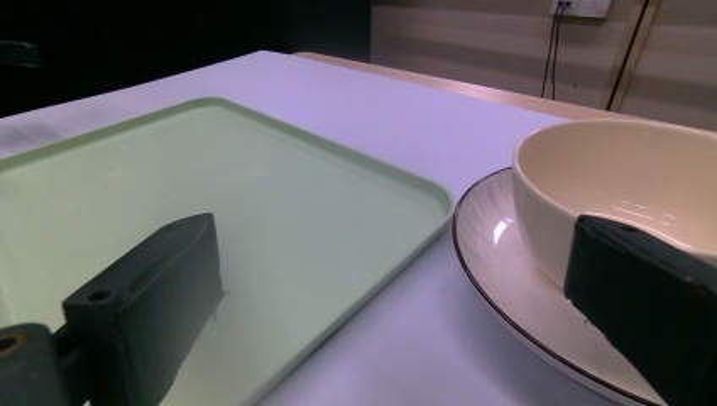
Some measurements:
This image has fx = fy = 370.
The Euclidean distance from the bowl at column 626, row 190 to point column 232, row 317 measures 245 millimeters.
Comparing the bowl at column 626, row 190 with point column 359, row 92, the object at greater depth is point column 359, row 92.
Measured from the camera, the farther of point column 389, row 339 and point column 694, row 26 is point column 694, row 26.
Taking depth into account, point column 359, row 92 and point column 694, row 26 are 1211 millimeters apart.
